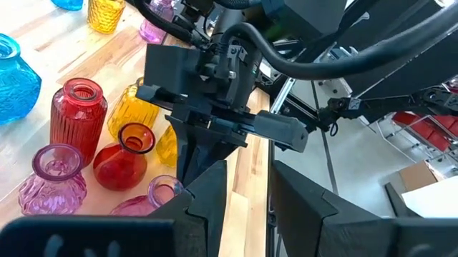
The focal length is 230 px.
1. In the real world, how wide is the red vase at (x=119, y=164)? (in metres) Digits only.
0.060
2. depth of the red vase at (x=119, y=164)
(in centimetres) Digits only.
29.6
